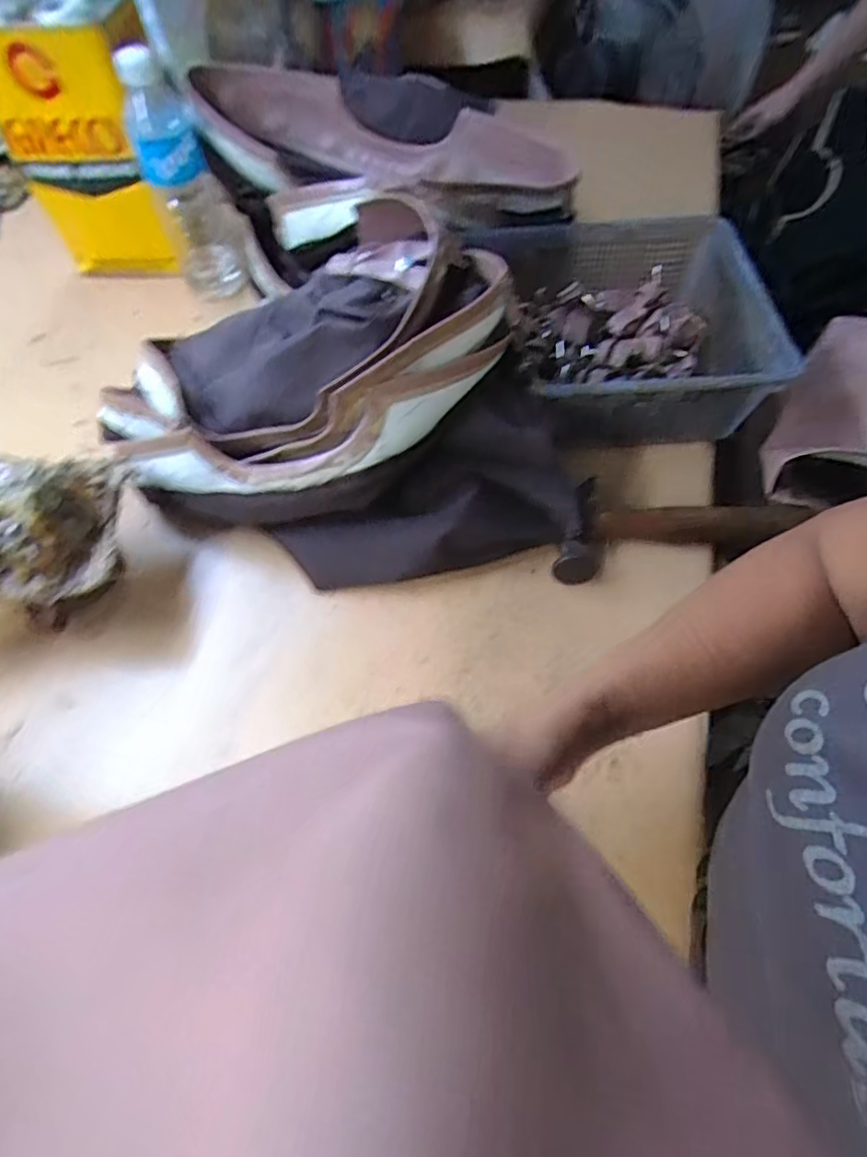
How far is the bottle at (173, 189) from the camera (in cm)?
60.5
